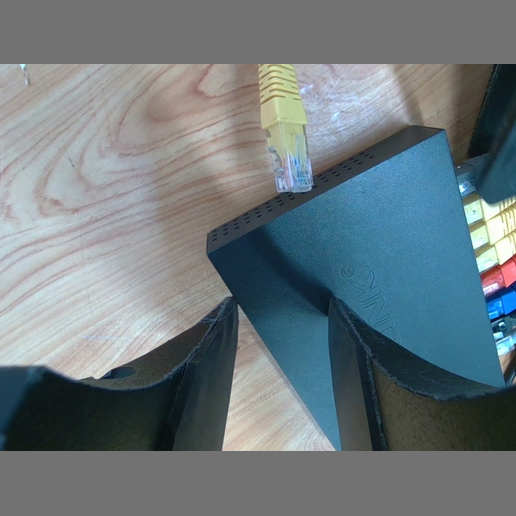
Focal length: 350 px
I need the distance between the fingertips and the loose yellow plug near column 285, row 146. around 6.7 cm
